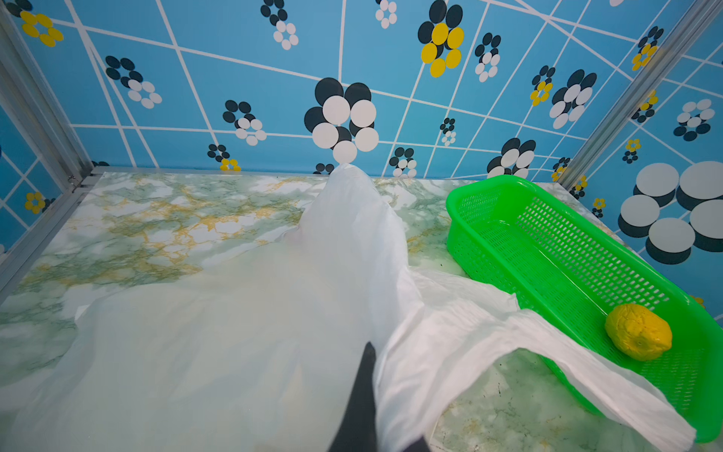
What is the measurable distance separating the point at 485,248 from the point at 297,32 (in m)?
0.44

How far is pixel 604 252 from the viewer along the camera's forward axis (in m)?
0.45

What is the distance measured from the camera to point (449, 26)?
1.526 feet

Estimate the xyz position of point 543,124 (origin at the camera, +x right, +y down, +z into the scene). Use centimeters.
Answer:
(43.7, -20.8, 66.6)

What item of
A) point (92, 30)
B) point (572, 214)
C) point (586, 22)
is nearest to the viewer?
point (92, 30)

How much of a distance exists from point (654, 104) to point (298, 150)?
34.18 inches

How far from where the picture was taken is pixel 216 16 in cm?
37.5

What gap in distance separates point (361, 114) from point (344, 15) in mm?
160

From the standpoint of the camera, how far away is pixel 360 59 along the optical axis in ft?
1.52

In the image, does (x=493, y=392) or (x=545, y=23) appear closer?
(x=493, y=392)

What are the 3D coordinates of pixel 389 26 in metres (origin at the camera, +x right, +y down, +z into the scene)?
(0.020, -0.299, 0.440)

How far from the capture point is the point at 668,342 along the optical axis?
0.36m

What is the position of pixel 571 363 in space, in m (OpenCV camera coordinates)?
(0.113, 0.084, 0.147)

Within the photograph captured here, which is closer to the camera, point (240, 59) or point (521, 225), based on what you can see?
point (240, 59)

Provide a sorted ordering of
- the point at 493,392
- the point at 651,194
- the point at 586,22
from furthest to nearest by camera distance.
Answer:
the point at 651,194 → the point at 586,22 → the point at 493,392

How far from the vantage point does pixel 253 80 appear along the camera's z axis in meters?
0.44

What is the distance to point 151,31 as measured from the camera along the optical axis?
368 mm

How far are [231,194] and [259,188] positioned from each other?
0.05 metres

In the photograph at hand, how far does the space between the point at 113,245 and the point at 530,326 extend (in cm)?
49.1

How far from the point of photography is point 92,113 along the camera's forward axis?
41.1 cm

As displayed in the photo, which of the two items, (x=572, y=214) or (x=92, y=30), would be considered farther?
(x=572, y=214)

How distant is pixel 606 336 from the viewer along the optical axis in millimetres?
419

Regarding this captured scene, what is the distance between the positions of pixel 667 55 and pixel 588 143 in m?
0.23
